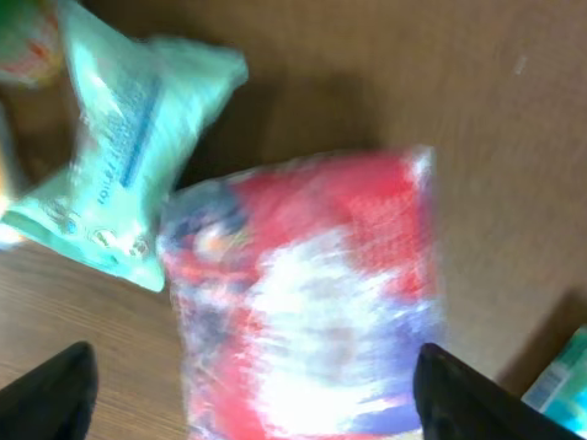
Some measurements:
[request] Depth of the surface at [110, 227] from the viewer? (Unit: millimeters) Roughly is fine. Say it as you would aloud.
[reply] one hundred seventy millimetres
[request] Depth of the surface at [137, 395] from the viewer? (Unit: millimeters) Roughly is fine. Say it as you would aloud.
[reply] two hundred thirty-one millimetres
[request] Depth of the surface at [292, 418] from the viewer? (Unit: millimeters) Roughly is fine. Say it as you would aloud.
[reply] one hundred seventy-four millimetres
